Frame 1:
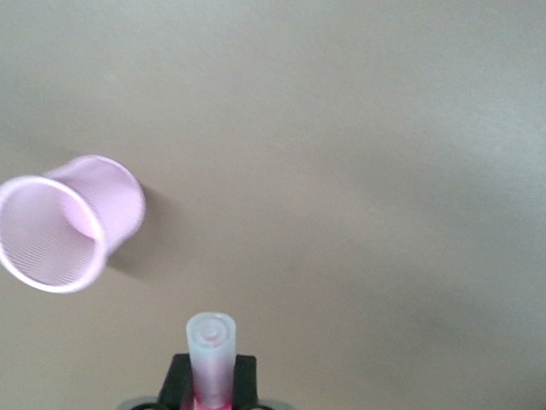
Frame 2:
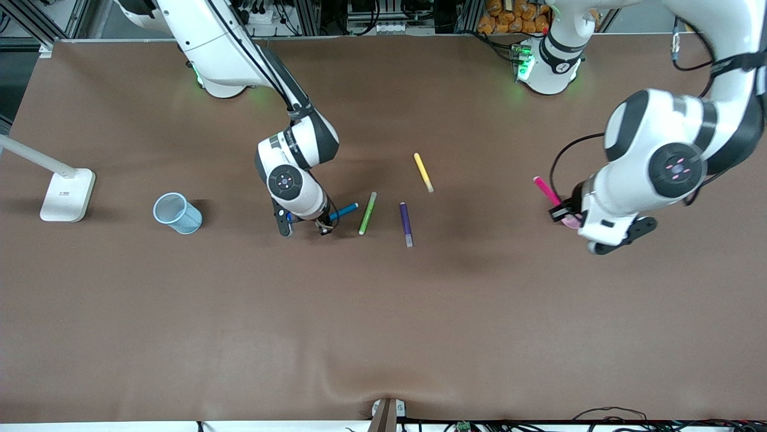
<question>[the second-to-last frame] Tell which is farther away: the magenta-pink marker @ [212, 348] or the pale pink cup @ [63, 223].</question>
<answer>pale pink cup</answer>
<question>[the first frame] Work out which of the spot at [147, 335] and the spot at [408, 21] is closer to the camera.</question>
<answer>spot at [408, 21]</answer>
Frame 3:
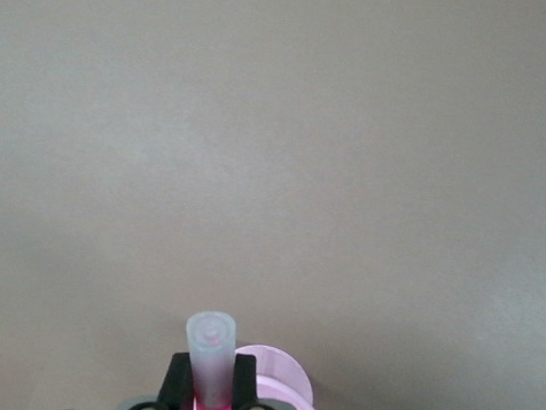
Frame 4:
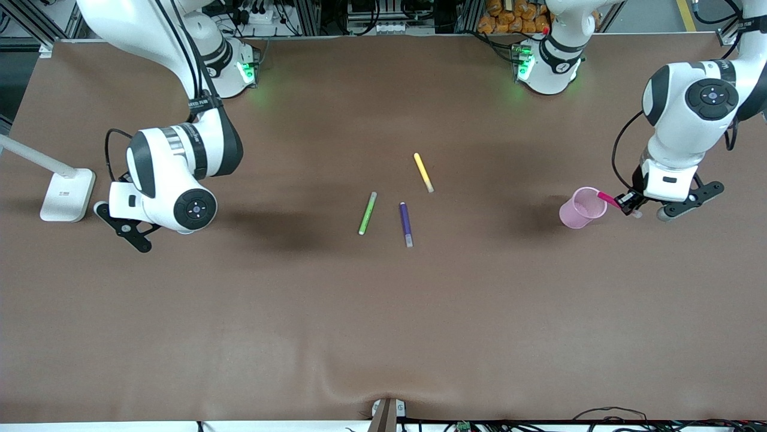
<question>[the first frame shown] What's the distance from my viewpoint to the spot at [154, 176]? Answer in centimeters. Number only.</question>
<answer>39.3</answer>
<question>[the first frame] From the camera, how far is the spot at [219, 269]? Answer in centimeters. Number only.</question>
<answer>41.5</answer>
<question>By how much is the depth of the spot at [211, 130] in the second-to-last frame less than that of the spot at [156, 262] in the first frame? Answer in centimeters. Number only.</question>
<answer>5.9</answer>
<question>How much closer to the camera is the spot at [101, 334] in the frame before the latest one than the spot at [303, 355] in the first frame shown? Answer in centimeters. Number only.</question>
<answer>9.2</answer>
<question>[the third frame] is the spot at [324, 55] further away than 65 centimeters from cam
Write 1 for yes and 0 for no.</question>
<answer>0</answer>
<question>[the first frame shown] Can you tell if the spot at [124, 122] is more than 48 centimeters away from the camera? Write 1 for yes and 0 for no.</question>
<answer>0</answer>
